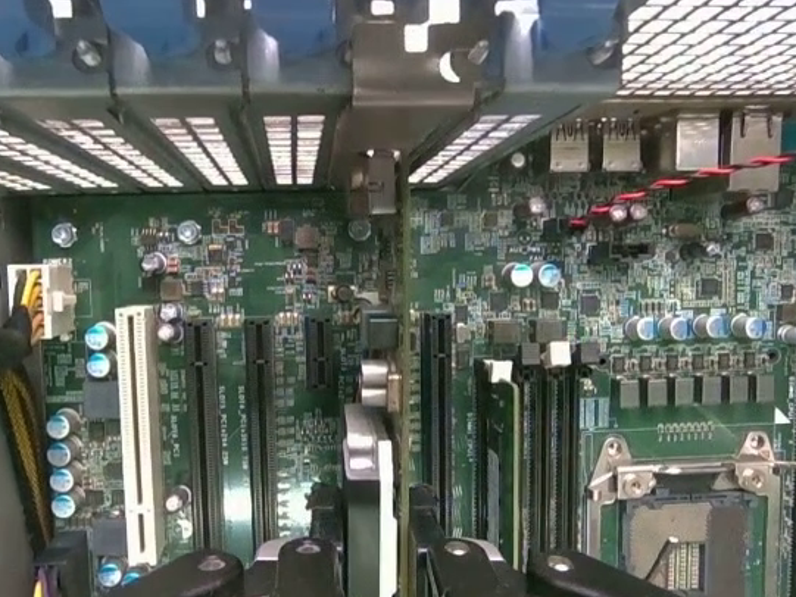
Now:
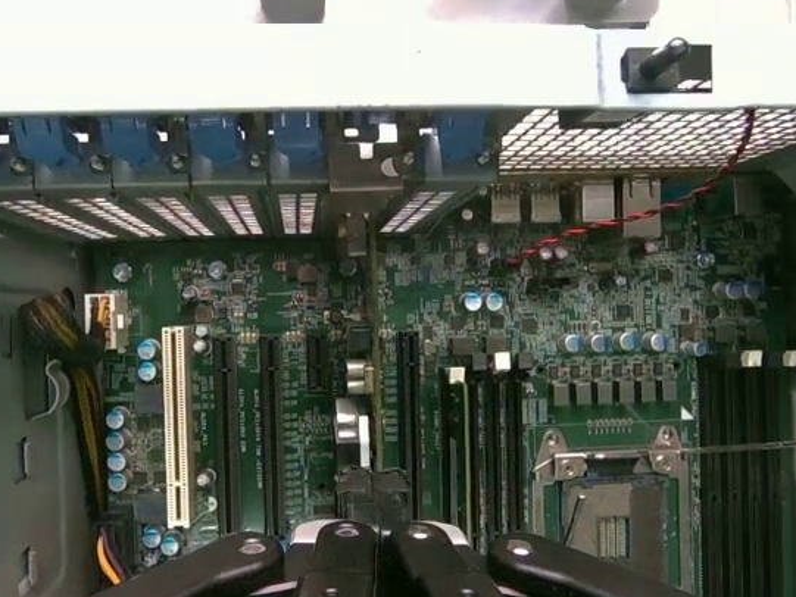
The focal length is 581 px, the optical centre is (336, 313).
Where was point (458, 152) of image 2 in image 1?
[564, 40]
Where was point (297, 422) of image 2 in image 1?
[294, 428]
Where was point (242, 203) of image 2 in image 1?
[208, 134]
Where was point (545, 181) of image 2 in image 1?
[624, 115]
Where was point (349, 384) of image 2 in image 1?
[365, 390]
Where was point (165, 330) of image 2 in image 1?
[120, 312]
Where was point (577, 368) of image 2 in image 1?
[648, 359]
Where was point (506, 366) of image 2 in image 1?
[565, 360]
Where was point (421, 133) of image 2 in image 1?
[499, 10]
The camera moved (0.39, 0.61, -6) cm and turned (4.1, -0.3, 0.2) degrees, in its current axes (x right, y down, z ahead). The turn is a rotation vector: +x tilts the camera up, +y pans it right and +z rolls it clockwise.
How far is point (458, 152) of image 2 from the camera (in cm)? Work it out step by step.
Same point in image 1: (564, 40)
Lens distortion: small
Corrected for the turn = (564, 40) rotated by (-4.1, 0.3, -0.2) degrees = (560, 88)
Shift in x = 560 − 458 = 102 px
Pixels from centre = 560 − 336 = 224 px
Depth = (focal length × move right − pixels from centre × move ahead) / shift = (581 × 0.39 − 224 × (-6)) / 102 = (226.59 − (-1344)) / 102 = 1570.59 / 102 = 15.4 cm
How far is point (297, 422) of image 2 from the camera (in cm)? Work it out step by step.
Same point in image 1: (294, 428)
Lens distortion: small
Corrected for the turn = (294, 428) rotated by (-4.1, 0.3, -0.2) degrees = (297, 472)
Shift in y = 472 − 422 = 50 px
Pixels from centre = 472 − 313 = 159 px
Depth = (focal length × move down − pixels from centre × move ahead) / shift = (581 × 0.61 − 159 × (-6)) / 50 = (354.41 − (-954)) / 50 = 1308.41 / 50 = 26.2 cm
